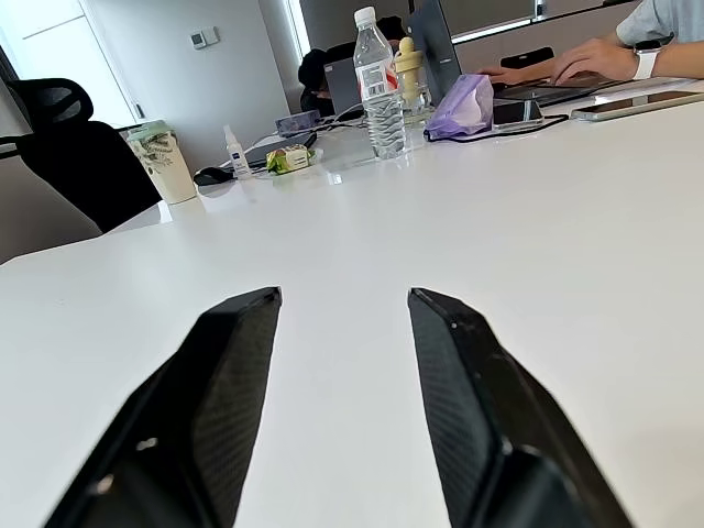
Input: If the robot picked up the cup, would it need to carry it left or right to reach the purple pouch?
Output: Right.
Input: Does the spray bottle need to be pushed right or left to be horizontally centred in the photo?
Output: Right.
Input: Does the cup span more than 30 mm in width? (yes/no)
Output: Yes.
Input: I need to know whether the purple pouch is too wide for fingers that open to 70 mm. Is it? (yes/no)
Output: Yes.
